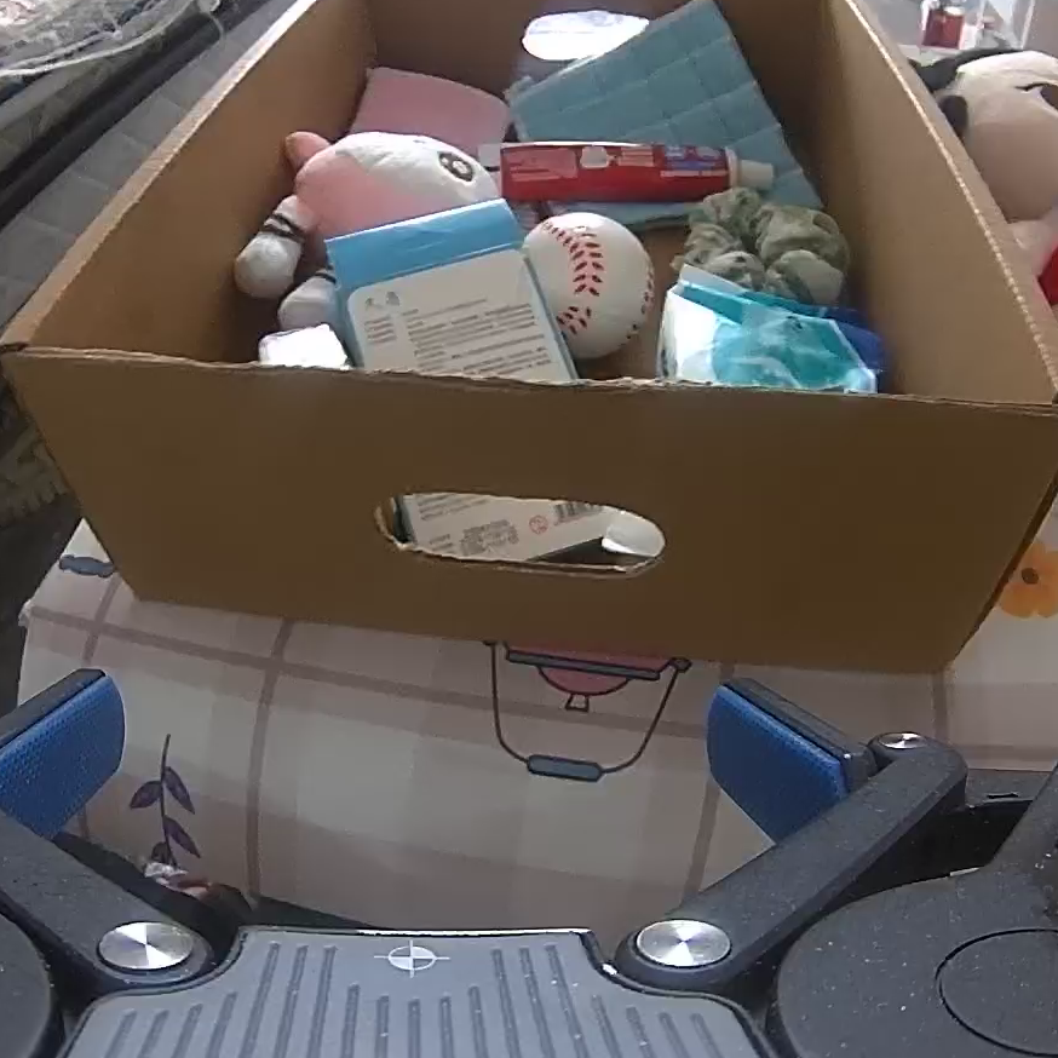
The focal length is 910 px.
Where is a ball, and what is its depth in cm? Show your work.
Position in the image: (590, 279)
Edges: (564, 213), (628, 342)
Apparent size = √((628 − 564)² + (342 − 213)²) = 144 px
Physical size ≈ 5.4 cm
Distance from the camera = focal length × physical size / apparent size = 910 × 5.4 / 144 = 34.1 cm
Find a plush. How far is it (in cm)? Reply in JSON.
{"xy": [378, 182], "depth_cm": 33.8}
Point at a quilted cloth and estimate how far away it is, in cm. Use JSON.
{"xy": [668, 70], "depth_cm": 44.5}
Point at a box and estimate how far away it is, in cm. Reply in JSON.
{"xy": [533, 494], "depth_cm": 22.0}
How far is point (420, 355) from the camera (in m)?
0.292
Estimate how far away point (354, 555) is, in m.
0.255
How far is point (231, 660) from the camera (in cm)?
28.8
